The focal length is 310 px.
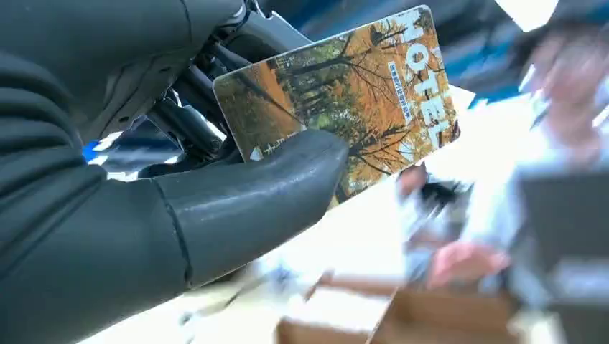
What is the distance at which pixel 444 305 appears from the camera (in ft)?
0.947

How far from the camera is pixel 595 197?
27.1cm

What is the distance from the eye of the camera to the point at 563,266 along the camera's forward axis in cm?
29.5

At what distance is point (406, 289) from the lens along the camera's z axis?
11.96 inches

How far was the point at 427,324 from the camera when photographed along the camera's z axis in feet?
0.966

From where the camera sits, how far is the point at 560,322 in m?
0.307

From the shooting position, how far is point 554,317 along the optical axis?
310 millimetres
